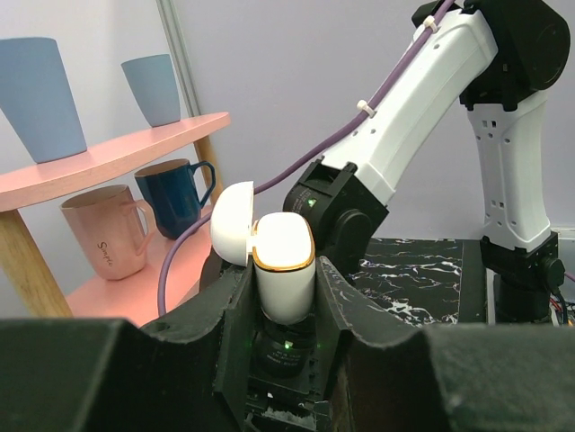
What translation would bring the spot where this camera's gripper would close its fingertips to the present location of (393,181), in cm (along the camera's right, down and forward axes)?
(9.2, -5.2, 15.5)

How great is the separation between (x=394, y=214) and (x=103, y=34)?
78.5 cm

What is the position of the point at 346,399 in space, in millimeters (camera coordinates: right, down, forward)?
(11, 34, 65)

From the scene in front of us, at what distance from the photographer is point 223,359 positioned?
0.220 feet

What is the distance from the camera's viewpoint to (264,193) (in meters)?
1.02

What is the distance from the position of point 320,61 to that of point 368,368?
84.2 centimetres

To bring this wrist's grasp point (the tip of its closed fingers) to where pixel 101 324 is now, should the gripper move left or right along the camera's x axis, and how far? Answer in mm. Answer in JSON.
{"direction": "left", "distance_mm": 16}

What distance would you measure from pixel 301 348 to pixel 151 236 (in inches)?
10.07

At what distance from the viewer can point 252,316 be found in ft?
0.38

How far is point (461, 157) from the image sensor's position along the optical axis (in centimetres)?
76.0

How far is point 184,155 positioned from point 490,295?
80.6 cm

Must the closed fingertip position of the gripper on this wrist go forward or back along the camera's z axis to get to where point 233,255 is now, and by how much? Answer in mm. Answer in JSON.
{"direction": "back", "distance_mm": 23}

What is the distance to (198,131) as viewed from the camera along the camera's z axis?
1.469ft

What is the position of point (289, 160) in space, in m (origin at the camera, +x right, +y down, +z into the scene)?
(0.003, -0.157, 0.938)

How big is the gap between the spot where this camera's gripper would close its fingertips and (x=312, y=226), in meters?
0.13

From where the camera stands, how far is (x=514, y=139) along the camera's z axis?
369 millimetres

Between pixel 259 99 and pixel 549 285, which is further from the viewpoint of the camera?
pixel 259 99

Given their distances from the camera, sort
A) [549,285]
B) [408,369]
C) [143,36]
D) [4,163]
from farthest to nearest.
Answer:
[143,36], [4,163], [549,285], [408,369]

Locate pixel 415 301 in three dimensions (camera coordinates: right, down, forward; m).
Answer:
(0.220, 0.143, 0.607)

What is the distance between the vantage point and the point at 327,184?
295 mm

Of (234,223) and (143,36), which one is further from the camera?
(143,36)

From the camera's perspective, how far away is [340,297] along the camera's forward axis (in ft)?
0.32

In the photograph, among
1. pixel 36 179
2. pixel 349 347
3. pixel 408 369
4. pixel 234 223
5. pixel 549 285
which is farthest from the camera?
pixel 549 285

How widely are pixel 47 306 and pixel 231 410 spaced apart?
32.8 cm

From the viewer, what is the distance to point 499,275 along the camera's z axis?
0.52 metres

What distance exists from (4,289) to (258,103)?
26.22 inches

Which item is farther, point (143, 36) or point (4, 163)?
point (143, 36)
